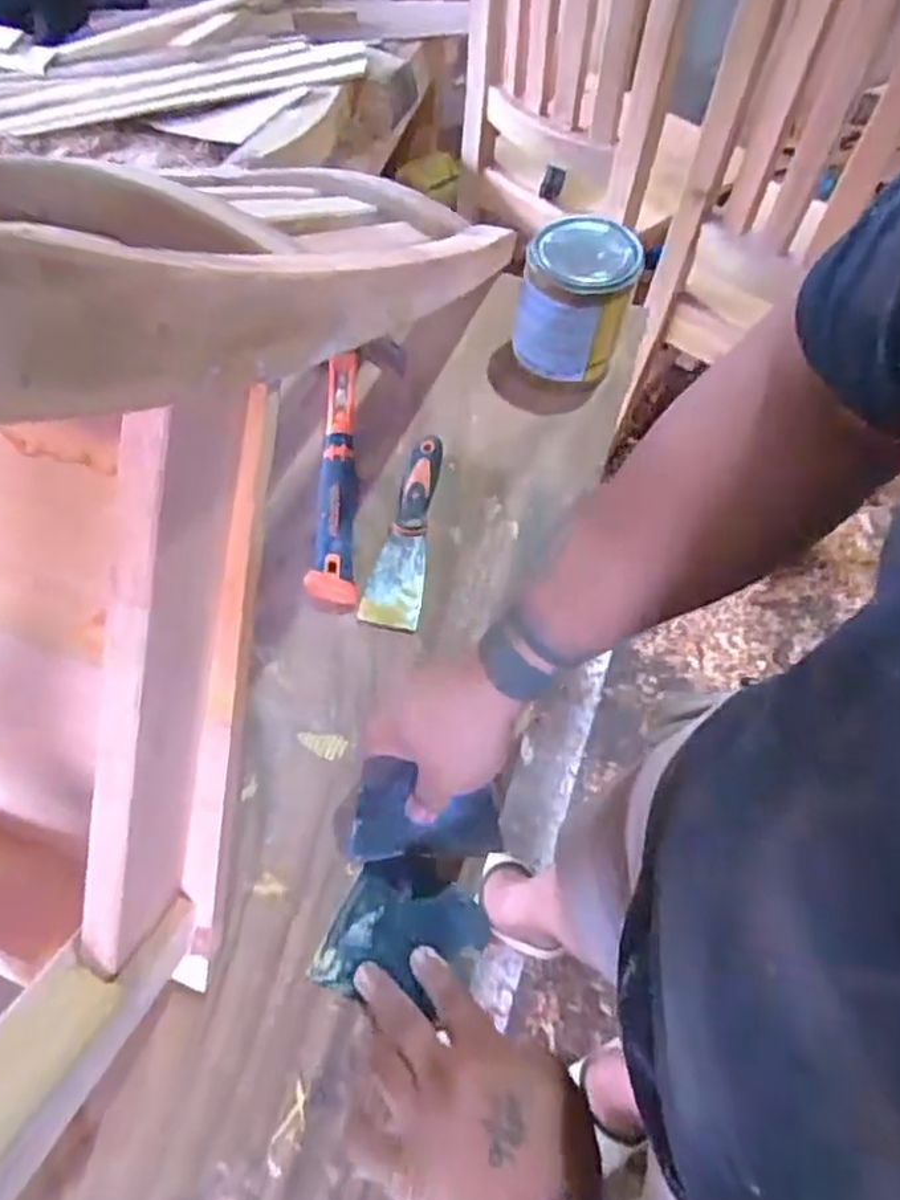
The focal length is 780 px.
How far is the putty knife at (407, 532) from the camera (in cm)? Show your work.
Opposite edges: (432, 436), (384, 630)
Actual size across the line of sight ≈ 18.2 cm
Size in pixels = √((432 - 384)² + (630 - 436)²) = 200 px
Depth = focal length × actual size / size in pixels = 780 × 18.2 / 200 = 71.0 cm
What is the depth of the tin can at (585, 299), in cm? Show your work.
Opposite edges: (593, 216), (562, 384)
Actual size across the line of sight ≈ 16.8 cm
Size in pixels = √((593 - 562)² + (384 - 216)²) = 171 px
Depth = focal length × actual size / size in pixels = 780 × 16.8 / 171 = 76.6 cm
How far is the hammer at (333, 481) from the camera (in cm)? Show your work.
Opposite edges: (333, 357), (330, 610)
Actual size across the line of sight ≈ 23.9 cm
Size in pixels = √((333 - 330)² + (610 - 357)²) = 253 px
Depth = focal length × actual size / size in pixels = 780 × 23.9 / 253 = 73.7 cm
